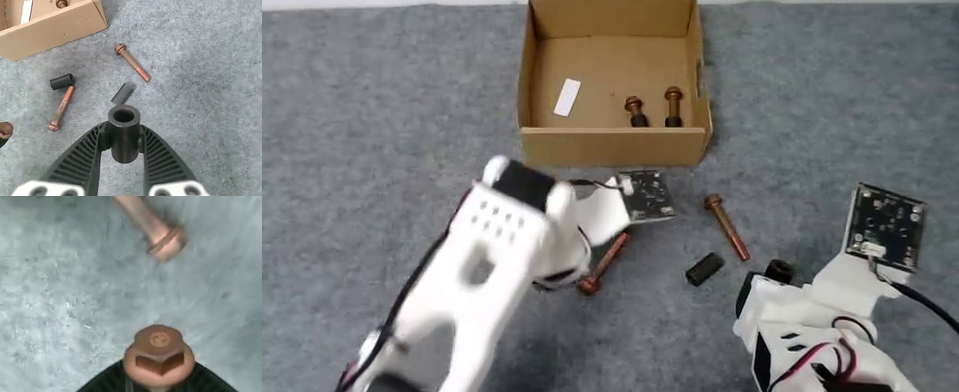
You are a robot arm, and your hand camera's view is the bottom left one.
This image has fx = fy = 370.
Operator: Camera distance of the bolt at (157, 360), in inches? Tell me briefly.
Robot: Along the camera's viewing axis, the bolt at (157, 360) is 4.3 in out.
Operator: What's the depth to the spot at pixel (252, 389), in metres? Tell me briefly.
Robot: The distance from the camera to the spot at pixel (252, 389) is 0.202 m.
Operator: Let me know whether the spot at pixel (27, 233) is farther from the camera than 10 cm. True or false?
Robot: True.
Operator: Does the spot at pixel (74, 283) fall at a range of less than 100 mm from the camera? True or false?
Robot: False.
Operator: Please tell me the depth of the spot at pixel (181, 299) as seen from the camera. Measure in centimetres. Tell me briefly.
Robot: Seen from the camera, the spot at pixel (181, 299) lies at a depth of 18.7 cm.
